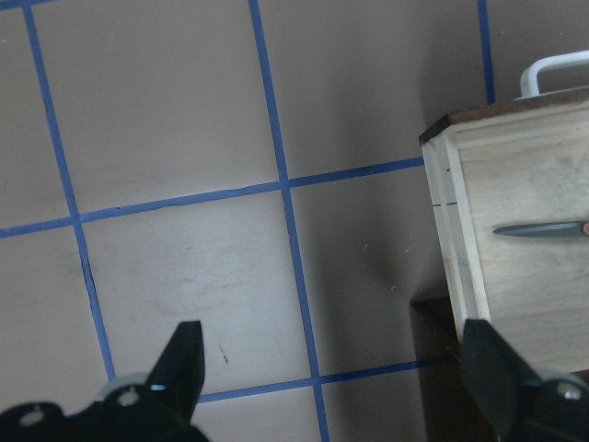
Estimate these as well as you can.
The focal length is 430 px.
In gripper-forward terms, how far away is the white bar handle at (575, 59) from the tips? -> around 21.1 cm
Distance the end effector must still advance to come level with the scissors at (565, 229)? -> around 21.3 cm
how far left or right do the fingers have to go to be in line with the white bar handle at (575, 59) -> 19.8 cm right
